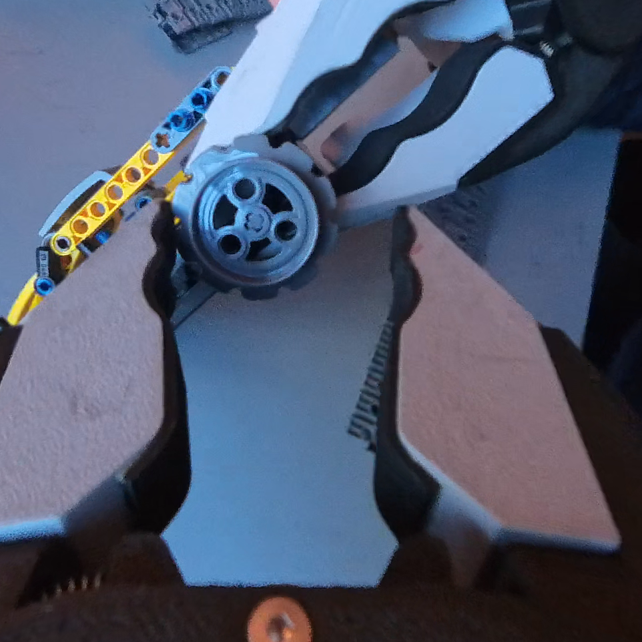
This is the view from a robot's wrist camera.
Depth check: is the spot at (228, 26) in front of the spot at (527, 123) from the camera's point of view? No.
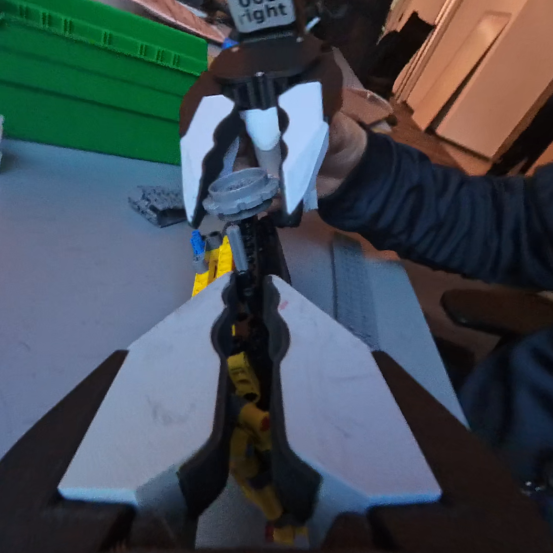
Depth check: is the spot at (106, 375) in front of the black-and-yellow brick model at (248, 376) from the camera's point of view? Yes.
